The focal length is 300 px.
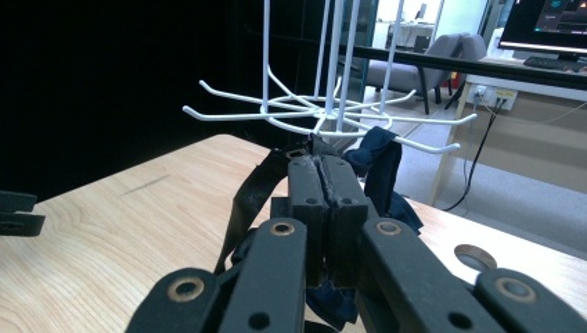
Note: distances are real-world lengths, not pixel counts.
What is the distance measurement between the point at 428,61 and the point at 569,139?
26.46 inches

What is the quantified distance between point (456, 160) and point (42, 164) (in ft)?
5.791

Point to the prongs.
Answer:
[416, 142]

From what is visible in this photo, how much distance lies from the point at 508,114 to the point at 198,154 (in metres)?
1.257

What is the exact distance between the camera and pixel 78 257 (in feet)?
1.167

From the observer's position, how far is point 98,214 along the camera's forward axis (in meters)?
0.427

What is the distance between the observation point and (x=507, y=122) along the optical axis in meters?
1.242

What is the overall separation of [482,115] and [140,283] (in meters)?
1.410

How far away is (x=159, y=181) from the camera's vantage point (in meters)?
0.512

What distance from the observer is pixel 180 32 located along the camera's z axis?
120.8cm

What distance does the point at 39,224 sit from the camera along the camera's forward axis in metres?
0.329

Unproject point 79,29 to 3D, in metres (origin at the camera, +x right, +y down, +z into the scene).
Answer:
(-0.662, -0.423, 0.927)

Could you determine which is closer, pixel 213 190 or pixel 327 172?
pixel 327 172

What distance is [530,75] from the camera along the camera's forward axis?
89.0 cm

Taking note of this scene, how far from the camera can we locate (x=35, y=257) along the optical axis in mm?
353

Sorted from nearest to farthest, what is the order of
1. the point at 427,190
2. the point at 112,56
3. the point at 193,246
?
the point at 193,246, the point at 112,56, the point at 427,190

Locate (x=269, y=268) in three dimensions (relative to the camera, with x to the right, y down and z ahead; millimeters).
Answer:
(-5, 20, 58)
